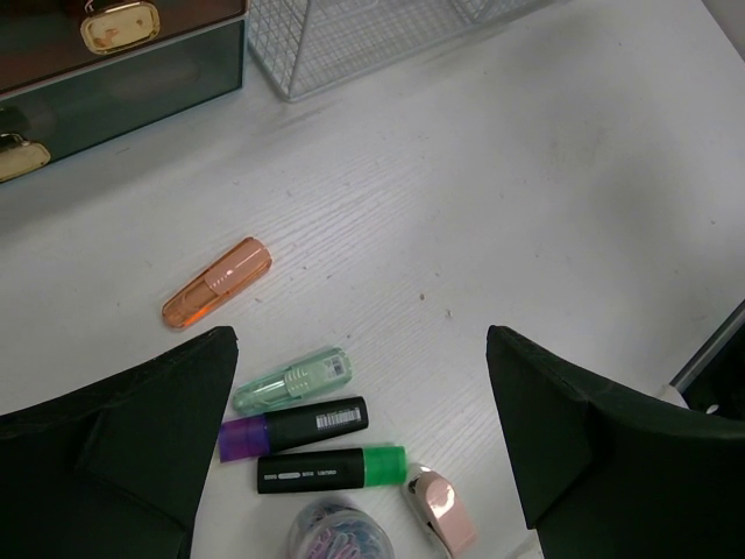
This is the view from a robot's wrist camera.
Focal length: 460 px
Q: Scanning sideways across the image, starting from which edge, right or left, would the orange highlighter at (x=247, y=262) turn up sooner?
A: left
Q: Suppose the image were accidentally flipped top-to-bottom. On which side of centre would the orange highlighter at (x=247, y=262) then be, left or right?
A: left
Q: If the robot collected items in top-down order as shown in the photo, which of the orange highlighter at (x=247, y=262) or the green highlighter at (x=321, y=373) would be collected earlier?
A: the orange highlighter
